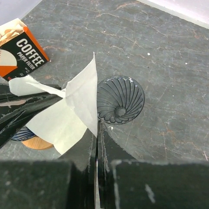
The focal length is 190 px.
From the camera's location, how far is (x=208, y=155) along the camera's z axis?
1.278 ft

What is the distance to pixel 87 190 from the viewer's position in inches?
2.06

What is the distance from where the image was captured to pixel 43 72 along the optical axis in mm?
553

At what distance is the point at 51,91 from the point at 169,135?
1.114 ft

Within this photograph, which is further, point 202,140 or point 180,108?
point 180,108

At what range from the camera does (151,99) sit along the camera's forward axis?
0.46 meters

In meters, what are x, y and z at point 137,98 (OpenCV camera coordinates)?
(0.068, -0.013, 0.396)

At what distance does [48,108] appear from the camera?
0.16m

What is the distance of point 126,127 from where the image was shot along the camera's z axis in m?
0.44

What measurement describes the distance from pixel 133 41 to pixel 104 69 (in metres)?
0.12

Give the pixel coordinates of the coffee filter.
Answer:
(61, 119)

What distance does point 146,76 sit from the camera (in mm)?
486

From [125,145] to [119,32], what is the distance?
1.083 ft

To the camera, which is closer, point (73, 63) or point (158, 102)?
point (158, 102)

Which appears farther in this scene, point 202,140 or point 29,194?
point 202,140

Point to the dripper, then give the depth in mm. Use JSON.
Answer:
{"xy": [120, 100], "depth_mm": 441}

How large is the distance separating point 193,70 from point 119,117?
0.22 meters

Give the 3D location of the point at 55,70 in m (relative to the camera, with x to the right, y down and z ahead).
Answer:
(-0.145, -0.099, 0.547)

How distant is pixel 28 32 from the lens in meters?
0.46
